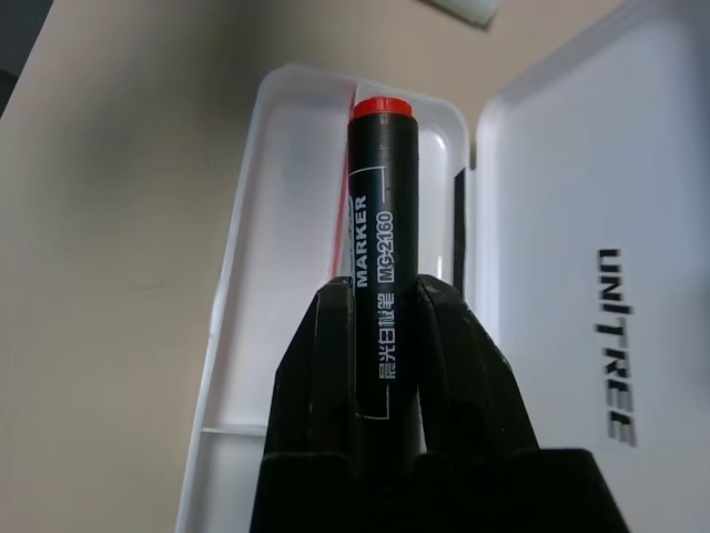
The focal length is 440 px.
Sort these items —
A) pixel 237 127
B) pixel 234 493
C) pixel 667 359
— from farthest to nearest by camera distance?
pixel 237 127
pixel 234 493
pixel 667 359

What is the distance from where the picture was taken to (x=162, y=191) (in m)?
0.161

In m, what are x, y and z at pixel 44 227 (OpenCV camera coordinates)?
(-0.104, -0.014, 0.148)

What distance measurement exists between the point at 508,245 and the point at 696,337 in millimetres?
66

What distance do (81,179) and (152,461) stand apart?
100 millimetres

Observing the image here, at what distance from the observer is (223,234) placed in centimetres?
16.2

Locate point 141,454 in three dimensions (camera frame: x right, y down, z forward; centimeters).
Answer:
(-6.6, 6.0, 13.8)

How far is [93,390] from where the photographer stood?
0.139 metres

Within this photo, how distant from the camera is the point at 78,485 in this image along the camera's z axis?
0.433ft

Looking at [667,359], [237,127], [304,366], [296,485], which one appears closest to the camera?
[296,485]

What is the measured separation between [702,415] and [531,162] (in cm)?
9.5

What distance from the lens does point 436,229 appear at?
0.174 meters

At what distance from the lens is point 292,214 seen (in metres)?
0.165

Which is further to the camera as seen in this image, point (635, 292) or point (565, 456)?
point (635, 292)

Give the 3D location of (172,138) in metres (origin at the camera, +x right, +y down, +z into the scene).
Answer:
(-0.067, -0.049, 0.167)

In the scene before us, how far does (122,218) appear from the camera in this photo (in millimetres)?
155

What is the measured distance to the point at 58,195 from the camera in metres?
0.152

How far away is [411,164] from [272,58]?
0.106 metres

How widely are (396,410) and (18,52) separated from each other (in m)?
0.185

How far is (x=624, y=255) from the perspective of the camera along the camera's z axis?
12.5 cm

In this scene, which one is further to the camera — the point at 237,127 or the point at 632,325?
the point at 237,127

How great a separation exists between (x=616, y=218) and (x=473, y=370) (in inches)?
3.15
